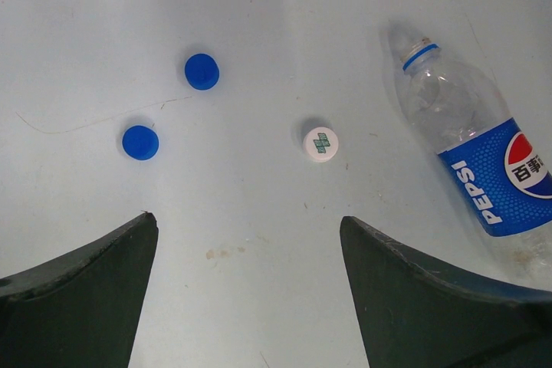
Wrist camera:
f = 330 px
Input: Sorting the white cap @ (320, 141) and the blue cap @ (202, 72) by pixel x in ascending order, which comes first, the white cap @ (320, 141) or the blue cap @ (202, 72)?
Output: the blue cap
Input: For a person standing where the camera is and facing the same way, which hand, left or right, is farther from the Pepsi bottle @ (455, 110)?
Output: left
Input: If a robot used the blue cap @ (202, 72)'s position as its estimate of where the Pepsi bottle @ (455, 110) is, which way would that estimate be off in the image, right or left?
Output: left
